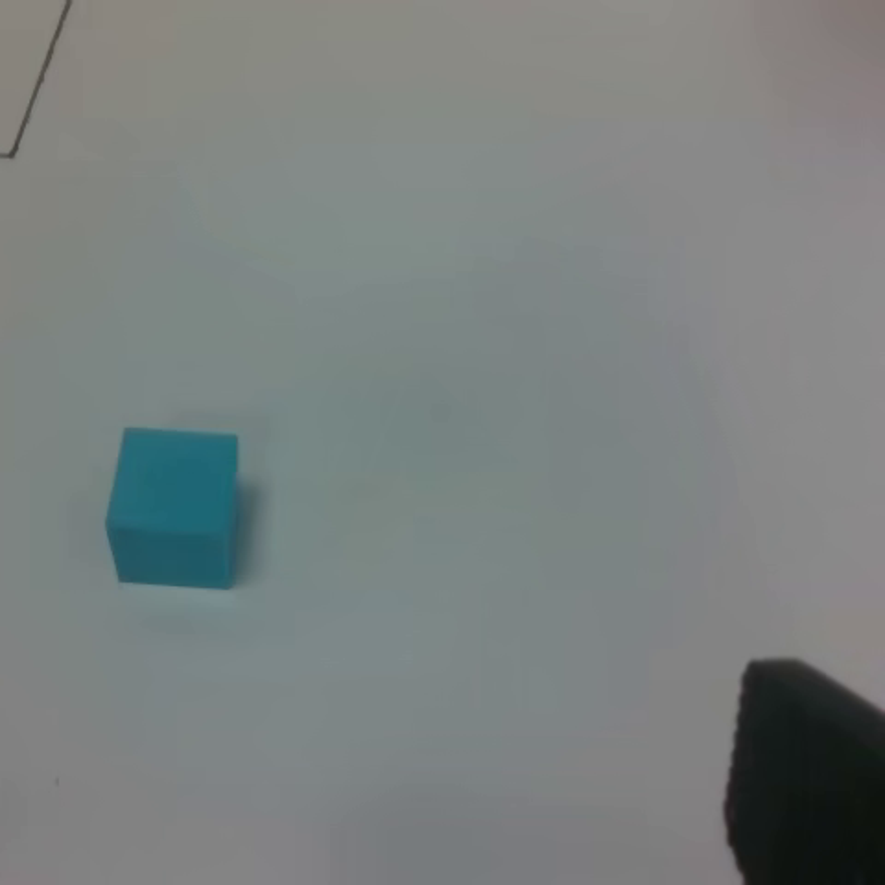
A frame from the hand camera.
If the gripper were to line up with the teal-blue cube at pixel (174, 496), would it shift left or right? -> left
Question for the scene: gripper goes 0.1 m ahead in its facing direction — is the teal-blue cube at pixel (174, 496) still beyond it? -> yes
